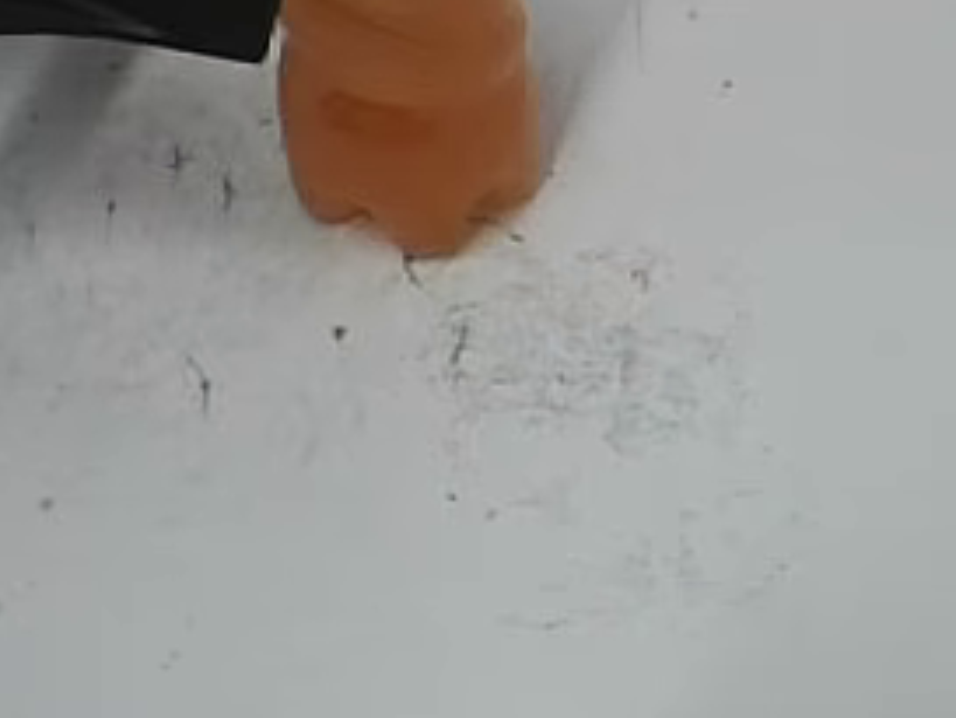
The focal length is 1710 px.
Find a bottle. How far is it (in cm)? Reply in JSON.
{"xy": [397, 47], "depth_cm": 35.0}
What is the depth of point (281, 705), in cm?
35.7
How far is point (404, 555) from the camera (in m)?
0.379
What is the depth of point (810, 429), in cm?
40.6
